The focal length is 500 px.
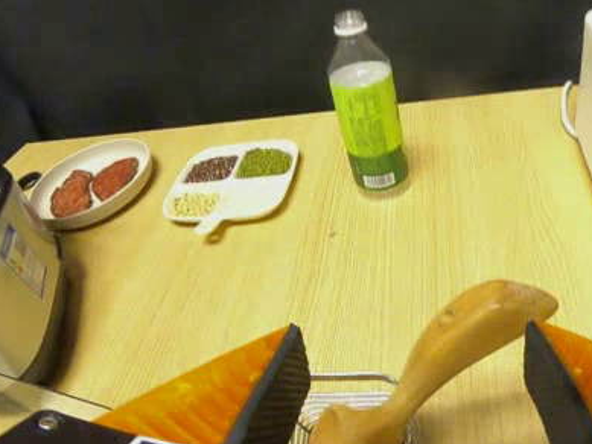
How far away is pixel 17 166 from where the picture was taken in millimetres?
842

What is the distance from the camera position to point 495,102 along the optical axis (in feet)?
1.93

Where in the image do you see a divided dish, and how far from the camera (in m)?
(232, 181), 0.580 m

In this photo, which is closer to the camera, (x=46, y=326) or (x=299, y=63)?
(x=46, y=326)

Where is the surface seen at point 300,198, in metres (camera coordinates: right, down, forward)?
(0.005, -0.029, 0.541)

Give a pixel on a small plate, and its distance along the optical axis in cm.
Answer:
(90, 181), 67.9 cm

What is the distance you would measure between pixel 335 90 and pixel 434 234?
179 millimetres

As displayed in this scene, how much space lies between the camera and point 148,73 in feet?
2.47

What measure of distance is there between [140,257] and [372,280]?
26.4 cm

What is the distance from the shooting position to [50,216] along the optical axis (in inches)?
24.65

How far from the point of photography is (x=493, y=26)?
56.7 centimetres

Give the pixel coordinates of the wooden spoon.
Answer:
(414, 391)

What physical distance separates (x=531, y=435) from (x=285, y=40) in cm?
62.7

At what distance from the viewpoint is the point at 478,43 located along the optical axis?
591 mm

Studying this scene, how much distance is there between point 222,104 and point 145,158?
177mm

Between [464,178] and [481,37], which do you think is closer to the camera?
[464,178]

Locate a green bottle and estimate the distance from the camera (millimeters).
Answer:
[367,107], 429 millimeters

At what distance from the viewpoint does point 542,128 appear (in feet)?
1.67

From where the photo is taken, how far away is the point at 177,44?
699mm

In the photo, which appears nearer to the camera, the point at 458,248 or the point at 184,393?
the point at 184,393

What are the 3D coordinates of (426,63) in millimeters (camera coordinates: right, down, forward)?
(183, -254, 633)
